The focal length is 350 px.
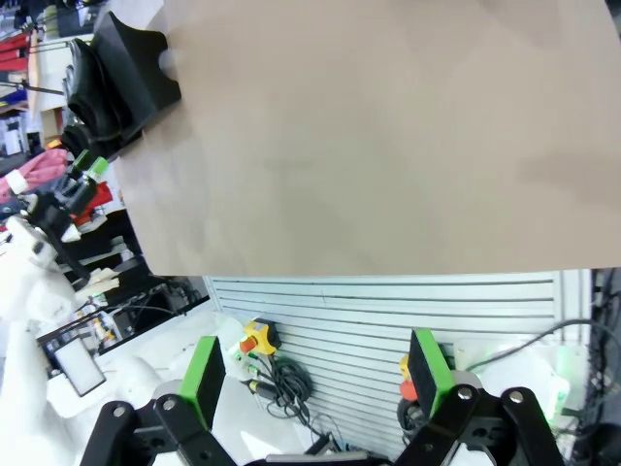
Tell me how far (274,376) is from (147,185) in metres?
0.64

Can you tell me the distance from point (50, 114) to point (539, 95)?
6.89m

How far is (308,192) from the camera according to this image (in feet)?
1.62

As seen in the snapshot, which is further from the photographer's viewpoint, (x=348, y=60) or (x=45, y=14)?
(x=45, y=14)

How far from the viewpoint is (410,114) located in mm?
356

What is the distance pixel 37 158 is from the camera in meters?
1.61

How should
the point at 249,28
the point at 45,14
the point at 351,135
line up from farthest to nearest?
the point at 45,14 > the point at 249,28 > the point at 351,135

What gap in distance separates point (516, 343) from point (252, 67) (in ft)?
1.96

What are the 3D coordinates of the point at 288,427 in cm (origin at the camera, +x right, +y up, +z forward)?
(-7.7, -66.3, 112.2)

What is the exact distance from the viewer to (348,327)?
2.455ft

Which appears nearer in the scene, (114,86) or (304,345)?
(114,86)

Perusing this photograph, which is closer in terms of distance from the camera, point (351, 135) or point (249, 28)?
point (351, 135)

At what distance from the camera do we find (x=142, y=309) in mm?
3343

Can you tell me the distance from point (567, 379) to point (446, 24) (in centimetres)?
53.5

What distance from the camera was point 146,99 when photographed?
0.58m

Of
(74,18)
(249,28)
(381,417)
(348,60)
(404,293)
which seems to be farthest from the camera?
(74,18)

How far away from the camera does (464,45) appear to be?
0.945 ft

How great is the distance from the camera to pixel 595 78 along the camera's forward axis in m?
0.22

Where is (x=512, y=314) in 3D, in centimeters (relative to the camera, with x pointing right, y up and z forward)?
(31.9, -11.8, 48.5)

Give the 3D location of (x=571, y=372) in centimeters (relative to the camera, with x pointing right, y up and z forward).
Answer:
(41.4, -21.1, 42.0)

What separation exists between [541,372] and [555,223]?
0.30 m

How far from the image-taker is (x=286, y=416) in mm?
1059

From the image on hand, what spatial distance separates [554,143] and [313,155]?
0.982 feet
